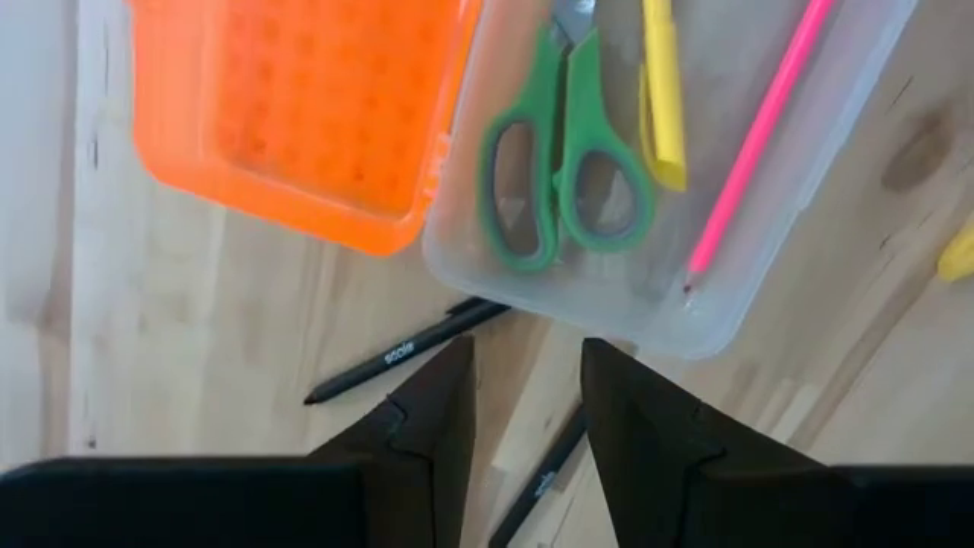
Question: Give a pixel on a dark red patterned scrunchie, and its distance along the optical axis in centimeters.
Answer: dark red patterned scrunchie not found

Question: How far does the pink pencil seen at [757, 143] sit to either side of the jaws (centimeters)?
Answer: right: 9.8 cm

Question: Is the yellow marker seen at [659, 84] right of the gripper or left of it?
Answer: right

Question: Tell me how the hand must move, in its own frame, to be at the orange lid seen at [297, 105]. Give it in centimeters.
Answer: left: 10.1 cm, then up: 5.3 cm, then forward: 14.5 cm

